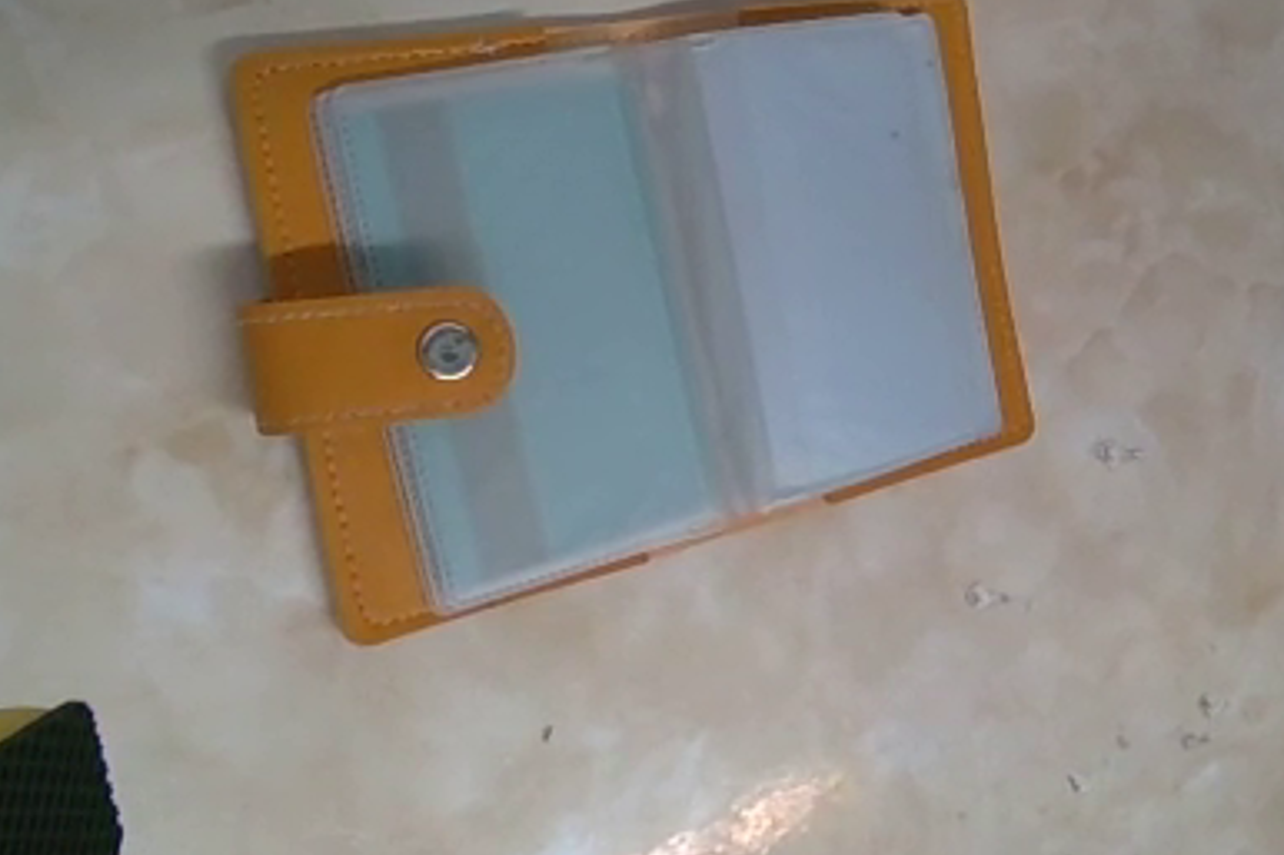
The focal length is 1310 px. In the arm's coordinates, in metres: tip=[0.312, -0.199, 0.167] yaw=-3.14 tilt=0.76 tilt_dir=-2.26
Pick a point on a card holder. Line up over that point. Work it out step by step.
Card holder: pixel (706, 241)
Spot straight below the gripper: (287, 587)
Offset right in the image ≈ 0.073 m
Offset up in the image ≈ 0.065 m
Image right, in the arm's axes = (cos(yaw), sin(yaw)) = (cos(-3.14), sin(-3.14)) = (-1.000, -0.002)
Image up, in the arm's axes = (-sin(yaw), cos(yaw)) = (0.002, -1.000)
Move = offset right × image right + offset up × image up = 0.073 × (-1.000, -0.002) + 0.065 × (0.002, -1.000) = (-0.073, -0.065) m
Goal = tip + move = (0.312, -0.199) + (-0.073, -0.065) = (0.239, -0.264) m
Distance to move = √((-0.073)² + (-0.065)²) = 0.098 m
Lined up before moving (within 0.02 m)? 0.098 ≥ 0.02, so no
